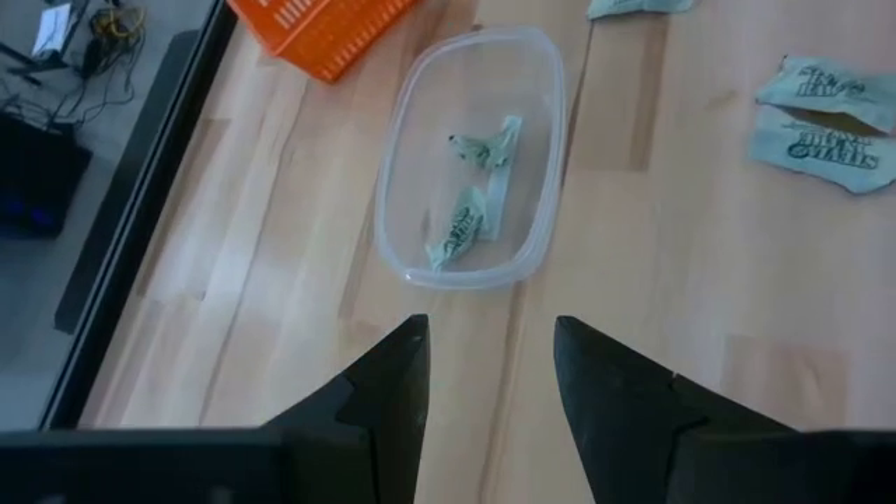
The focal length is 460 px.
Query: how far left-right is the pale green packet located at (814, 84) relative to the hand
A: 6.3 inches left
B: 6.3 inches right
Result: B
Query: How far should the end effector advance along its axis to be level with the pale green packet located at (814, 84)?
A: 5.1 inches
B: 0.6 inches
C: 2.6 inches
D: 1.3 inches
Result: A
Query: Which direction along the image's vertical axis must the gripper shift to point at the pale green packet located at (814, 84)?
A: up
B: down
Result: A
